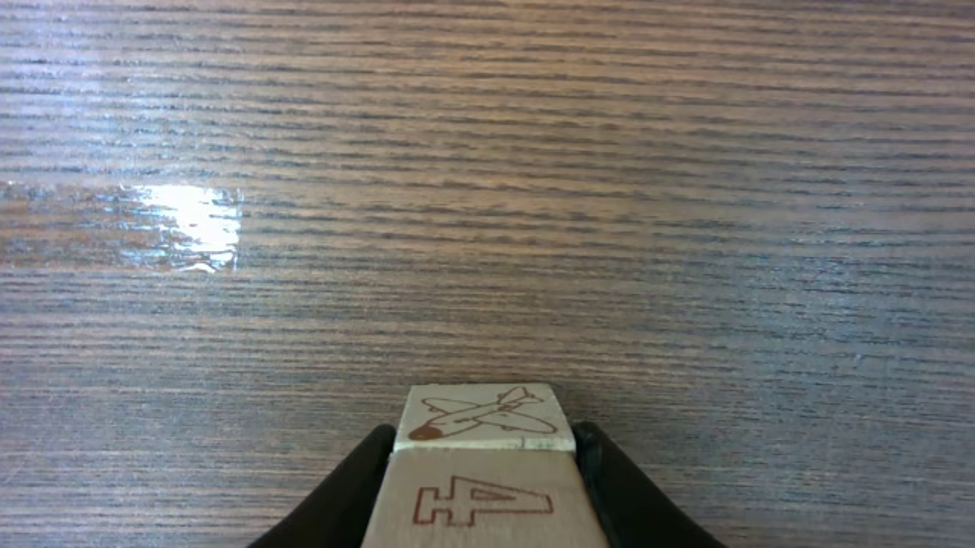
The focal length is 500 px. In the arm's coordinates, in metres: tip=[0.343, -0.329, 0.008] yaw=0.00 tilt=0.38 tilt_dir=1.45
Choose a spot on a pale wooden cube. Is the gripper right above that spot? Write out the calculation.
Pale wooden cube: at (486, 417)
Where the gripper would land: (483, 450)
Offset right in the picture ~ 0.000 m
Offset up in the picture ~ 0.007 m
Picture right, in the arm's axes = (cos(yaw), sin(yaw)) = (cos(0.00), sin(0.00)) = (1.000, 0.000)
Picture up, in the arm's axes = (-sin(yaw), cos(yaw)) = (0.000, 1.000)
Move = offset right * picture right + offset up * picture up = 0.000 * (1.000, 0.000) + 0.007 * (0.000, 1.000) = (0.000, 0.007) m
New position = tip + move = (0.343, -0.329) + (0.000, 0.007) = (0.343, -0.322) m
Distance to move = sqrt(0.000**2 + 0.007**2) = 0.007 m
Lined up (within 0.02 m)? 0.007 < 0.02, so yes
